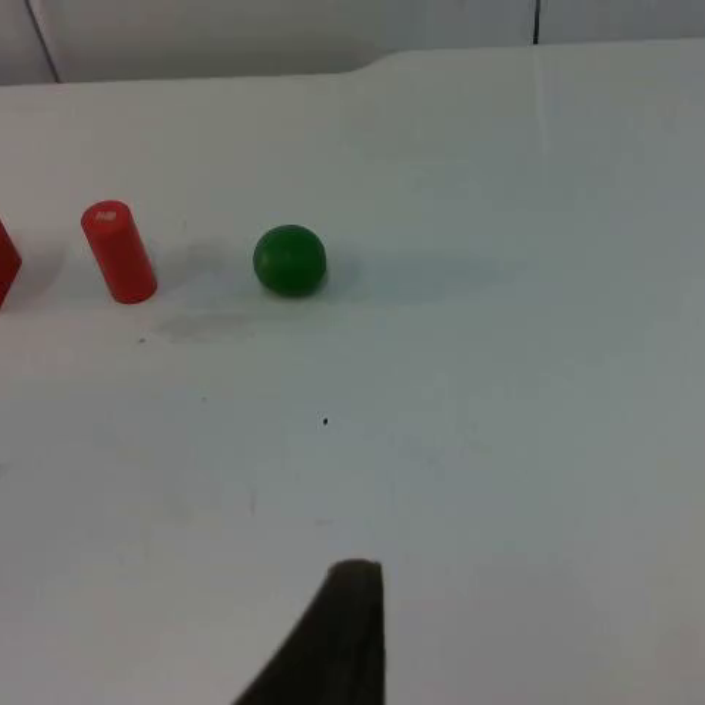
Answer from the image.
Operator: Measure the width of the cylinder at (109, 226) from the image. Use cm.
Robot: About 2.7 centimeters across.
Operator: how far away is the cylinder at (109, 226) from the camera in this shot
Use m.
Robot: The depth is 0.510 meters.
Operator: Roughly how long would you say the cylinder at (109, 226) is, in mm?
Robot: around 64 millimeters
